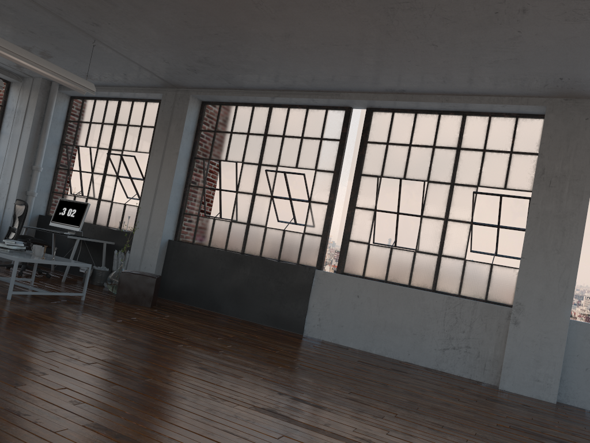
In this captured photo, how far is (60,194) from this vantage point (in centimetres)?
937

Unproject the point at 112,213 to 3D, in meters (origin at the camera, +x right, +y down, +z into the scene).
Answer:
(-3.13, -0.39, 8.75)

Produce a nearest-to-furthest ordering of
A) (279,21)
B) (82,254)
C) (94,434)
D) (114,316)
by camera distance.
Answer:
(94,434), (279,21), (114,316), (82,254)

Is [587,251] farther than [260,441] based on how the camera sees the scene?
Yes

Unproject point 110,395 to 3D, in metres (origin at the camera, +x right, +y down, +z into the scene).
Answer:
(-1.07, 0.92, 2.95)

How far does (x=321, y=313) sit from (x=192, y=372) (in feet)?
10.3

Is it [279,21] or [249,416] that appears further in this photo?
[279,21]

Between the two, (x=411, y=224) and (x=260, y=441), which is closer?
(x=260, y=441)

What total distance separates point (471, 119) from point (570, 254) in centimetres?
203

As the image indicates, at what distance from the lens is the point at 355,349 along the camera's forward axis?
6437mm

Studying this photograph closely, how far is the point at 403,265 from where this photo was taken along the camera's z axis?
6489 mm

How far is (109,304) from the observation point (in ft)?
20.6

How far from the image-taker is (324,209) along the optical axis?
23.1 ft

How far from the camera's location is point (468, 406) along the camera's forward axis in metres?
4.43

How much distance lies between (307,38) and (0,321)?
3.96 m

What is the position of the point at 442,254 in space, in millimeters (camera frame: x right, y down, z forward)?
(1815, 233, 6298)

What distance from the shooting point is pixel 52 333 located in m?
4.19

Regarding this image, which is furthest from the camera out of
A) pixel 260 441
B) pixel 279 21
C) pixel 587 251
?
pixel 587 251

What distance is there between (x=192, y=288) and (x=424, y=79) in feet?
14.3

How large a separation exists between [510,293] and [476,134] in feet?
6.47

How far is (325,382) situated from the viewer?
170 inches

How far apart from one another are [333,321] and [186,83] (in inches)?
163

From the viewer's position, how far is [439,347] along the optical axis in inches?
238
